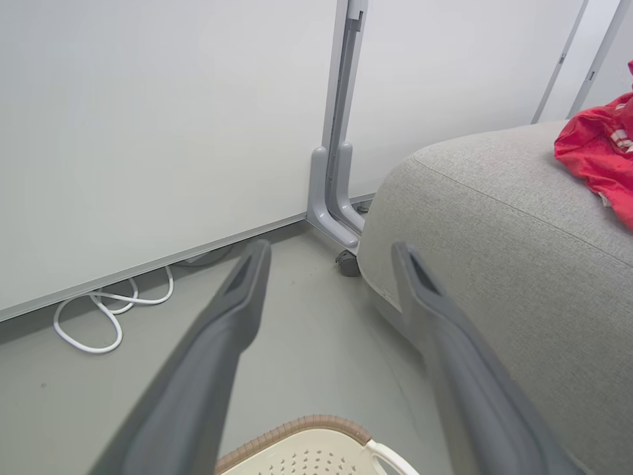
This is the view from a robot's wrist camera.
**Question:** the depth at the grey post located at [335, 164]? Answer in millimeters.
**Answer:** Somewhere near 761 millimeters.

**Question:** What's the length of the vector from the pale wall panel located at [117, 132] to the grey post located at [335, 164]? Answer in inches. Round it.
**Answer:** roughly 17 inches

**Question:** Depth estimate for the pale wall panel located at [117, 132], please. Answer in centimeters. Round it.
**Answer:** That's 46 centimeters.

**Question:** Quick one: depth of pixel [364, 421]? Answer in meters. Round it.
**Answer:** It's about 0.47 meters away.

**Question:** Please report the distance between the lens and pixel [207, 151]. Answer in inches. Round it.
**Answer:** It's roughly 22 inches from the lens.

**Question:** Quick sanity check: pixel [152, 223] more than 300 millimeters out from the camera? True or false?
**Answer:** True

